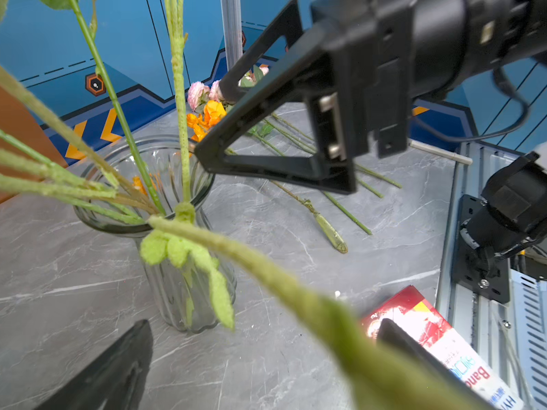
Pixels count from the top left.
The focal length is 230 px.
How far forward, along the gripper's axis, is the vase at (x=161, y=151) from the tips of the jaws? [cm] Just the number.
14.7

Identify whether the vase at (x=161, y=151) is left or right of the gripper in the image.
left

Up or down relative to the camera picture to get the arm pointing at the vase at (x=161, y=151)?
up

